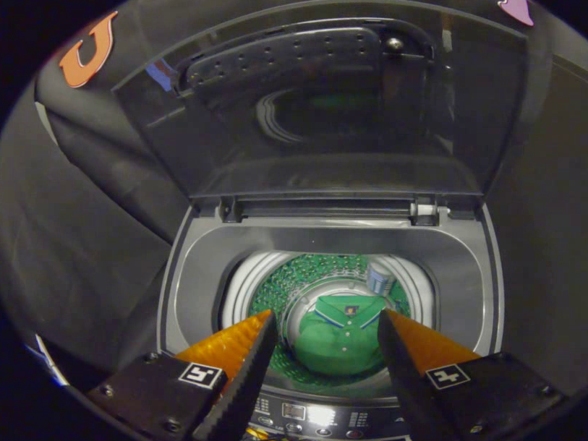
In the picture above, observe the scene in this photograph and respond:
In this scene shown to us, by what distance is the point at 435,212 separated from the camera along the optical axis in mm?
180

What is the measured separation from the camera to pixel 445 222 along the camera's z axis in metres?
0.174

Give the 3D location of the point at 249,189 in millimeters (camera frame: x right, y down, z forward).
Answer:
(-49, -38, 245)

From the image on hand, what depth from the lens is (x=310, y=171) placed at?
0.213m

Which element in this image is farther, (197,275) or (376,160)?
(197,275)

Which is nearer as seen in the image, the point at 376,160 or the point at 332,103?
the point at 332,103

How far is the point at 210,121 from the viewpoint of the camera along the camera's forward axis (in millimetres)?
178

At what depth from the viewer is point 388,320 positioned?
129 millimetres

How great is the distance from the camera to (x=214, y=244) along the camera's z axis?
0.791 ft

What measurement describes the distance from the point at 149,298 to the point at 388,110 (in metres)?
1.204

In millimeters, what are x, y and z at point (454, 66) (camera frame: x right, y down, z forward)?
(102, -124, 94)

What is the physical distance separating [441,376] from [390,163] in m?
0.182

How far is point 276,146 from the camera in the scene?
19.6cm

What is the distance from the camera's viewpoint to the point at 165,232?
3.040 ft

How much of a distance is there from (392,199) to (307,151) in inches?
3.67

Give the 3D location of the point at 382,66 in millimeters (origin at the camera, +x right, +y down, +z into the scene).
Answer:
(54, -120, 115)

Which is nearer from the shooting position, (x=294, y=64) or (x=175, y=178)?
(x=294, y=64)

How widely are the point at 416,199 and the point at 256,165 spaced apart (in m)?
0.154

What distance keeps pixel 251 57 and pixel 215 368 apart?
206 mm

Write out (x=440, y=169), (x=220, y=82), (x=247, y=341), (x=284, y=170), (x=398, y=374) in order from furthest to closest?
1. (x=284, y=170)
2. (x=440, y=169)
3. (x=220, y=82)
4. (x=247, y=341)
5. (x=398, y=374)

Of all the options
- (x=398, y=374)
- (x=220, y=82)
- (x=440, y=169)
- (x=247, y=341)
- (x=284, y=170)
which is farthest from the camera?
(x=284, y=170)

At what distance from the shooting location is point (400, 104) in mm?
136

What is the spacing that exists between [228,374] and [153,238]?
38.99 inches
